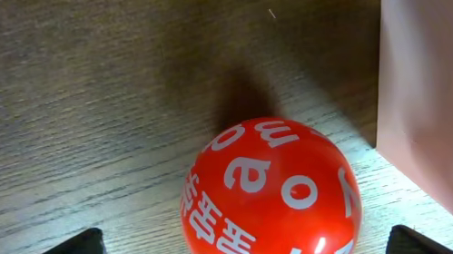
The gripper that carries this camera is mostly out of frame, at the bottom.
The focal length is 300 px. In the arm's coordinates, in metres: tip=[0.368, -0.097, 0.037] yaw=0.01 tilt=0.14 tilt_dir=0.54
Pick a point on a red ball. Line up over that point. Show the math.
Red ball: at (271, 205)
Where the gripper would land: (246, 242)
Gap right in the picture ≈ 0.005 m
Gap up in the picture ≈ 0.021 m
Picture right, in the arm's axes = (cos(yaw), sin(yaw)) = (cos(0.01), sin(0.01)) = (1.000, 0.010)
Picture up, in the arm's axes = (-sin(yaw), cos(yaw)) = (-0.010, 1.000)
Move = gap right * picture right + gap up * picture up = 0.005 * (1.000, 0.010) + 0.021 * (-0.010, 1.000) = (0.005, 0.021) m
New position = tip + move = (0.368, -0.097) + (0.005, 0.021) = (0.373, -0.076) m
Distance to move = sqrt(0.005^2 + 0.021^2) = 0.022 m
Lined up to begin with (within 0.02 m)? 0.022 >= 0.02, so no
